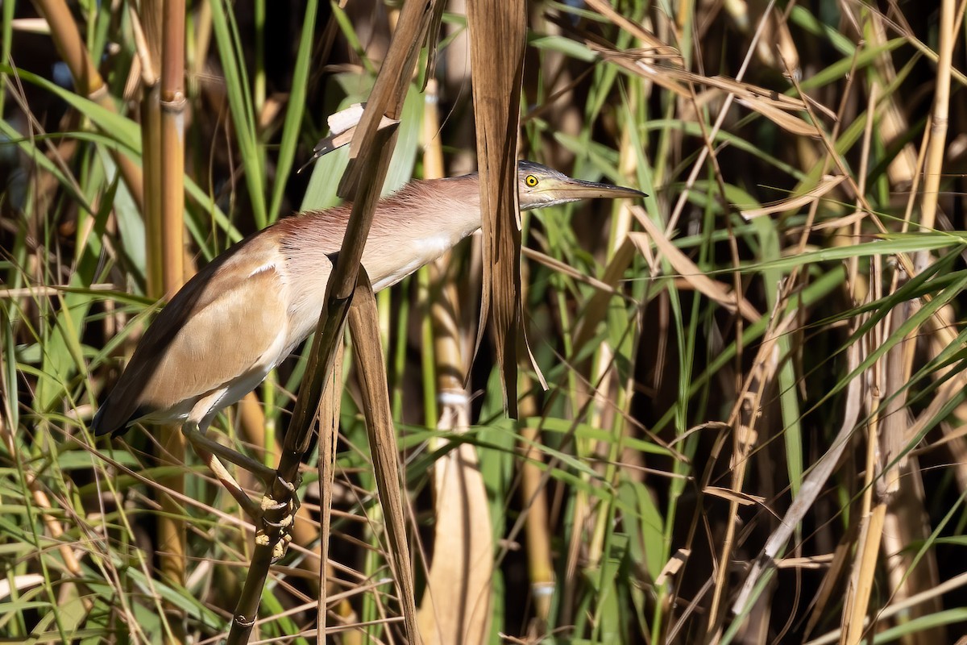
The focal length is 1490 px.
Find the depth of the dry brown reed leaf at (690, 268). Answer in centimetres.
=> 80.5 cm
